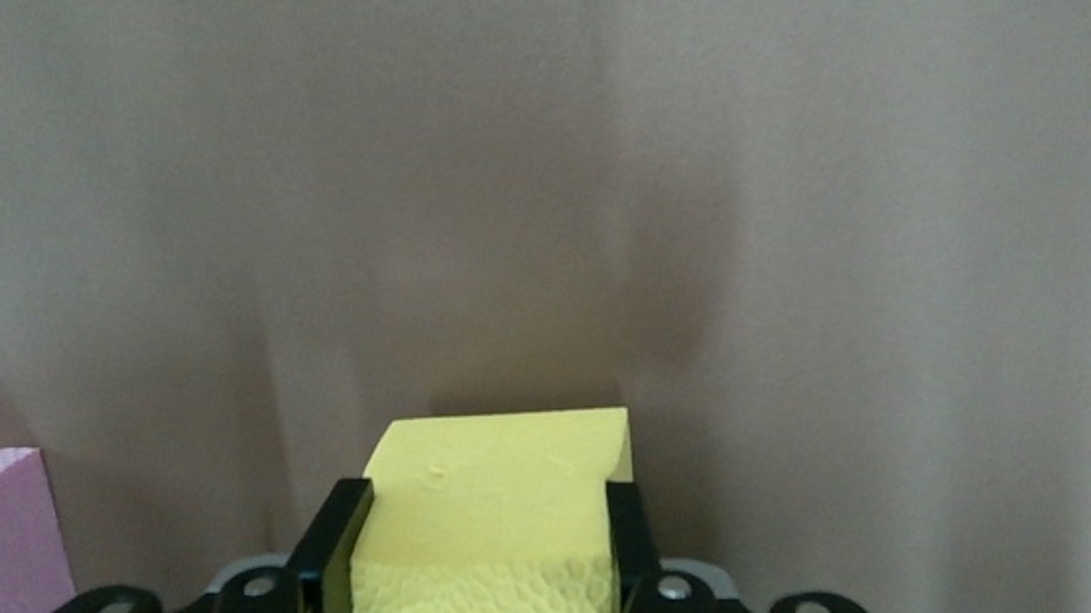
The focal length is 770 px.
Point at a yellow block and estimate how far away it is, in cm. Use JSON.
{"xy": [485, 598], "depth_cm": 13.1}
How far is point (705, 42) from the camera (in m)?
0.172
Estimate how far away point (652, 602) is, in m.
0.113
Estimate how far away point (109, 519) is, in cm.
21.6
